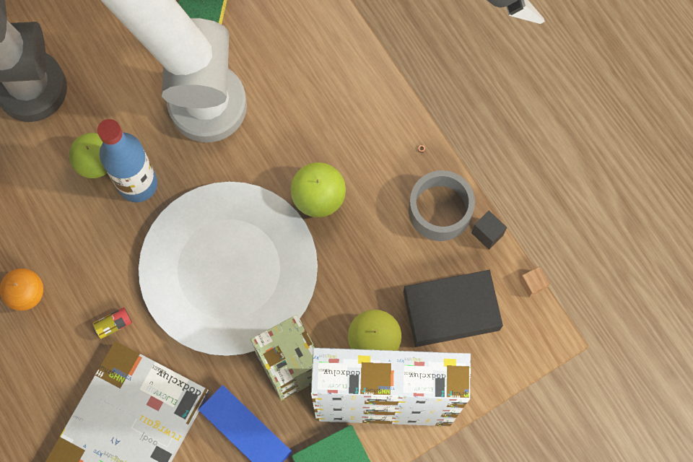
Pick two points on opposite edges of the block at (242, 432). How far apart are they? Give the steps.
True size: about 4.7 cm
Endpoints: (233, 443), (257, 418)
Size in the image = sqrt((257 - 233)^2 + (443 - 418)^2) = 35 px
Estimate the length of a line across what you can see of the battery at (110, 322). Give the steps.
True size: about 5.1 cm
Endpoints: (95, 331), (128, 314)
Size in the image = sqrt((128 - 95)^2 + (331 - 314)^2) = 37 px
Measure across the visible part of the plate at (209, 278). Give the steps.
True size: about 25.7 cm
Endpoints: (154, 318), (299, 215)
Size in the image = sqrt((299 - 154)^2 + (318 - 215)^2) = 178 px
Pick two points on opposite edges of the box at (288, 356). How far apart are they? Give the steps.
True size: about 7.1 cm
Endpoints: (264, 370), (312, 344)
Size in the image = sqrt((312 - 264)^2 + (370 - 344)^2) = 55 px
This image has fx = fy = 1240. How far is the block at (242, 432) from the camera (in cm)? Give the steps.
Depth = focal length * true size / size in the image = 1240 * 4.7 / 35 = 166.5 cm
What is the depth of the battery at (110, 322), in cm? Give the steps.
Depth = focal length * true size / size in the image = 1240 * 5.1 / 37 = 170.9 cm
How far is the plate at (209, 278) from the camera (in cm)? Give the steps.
Depth = focal length * true size / size in the image = 1240 * 25.7 / 178 = 179.0 cm
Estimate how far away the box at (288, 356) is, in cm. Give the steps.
Depth = focal length * true size / size in the image = 1240 * 7.1 / 55 = 160.1 cm
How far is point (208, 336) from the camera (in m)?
1.771
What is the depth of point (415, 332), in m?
1.742
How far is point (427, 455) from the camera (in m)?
2.585
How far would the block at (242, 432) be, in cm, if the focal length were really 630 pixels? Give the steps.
Depth = focal length * true size / size in the image = 630 * 4.7 / 35 = 84.6 cm
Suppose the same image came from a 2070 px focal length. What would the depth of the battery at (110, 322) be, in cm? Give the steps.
Depth = focal length * true size / size in the image = 2070 * 5.1 / 37 = 285.3 cm
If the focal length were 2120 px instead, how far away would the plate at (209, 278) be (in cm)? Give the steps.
Depth = focal length * true size / size in the image = 2120 * 25.7 / 178 = 306.1 cm
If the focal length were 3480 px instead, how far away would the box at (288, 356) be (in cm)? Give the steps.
Depth = focal length * true size / size in the image = 3480 * 7.1 / 55 = 449.2 cm
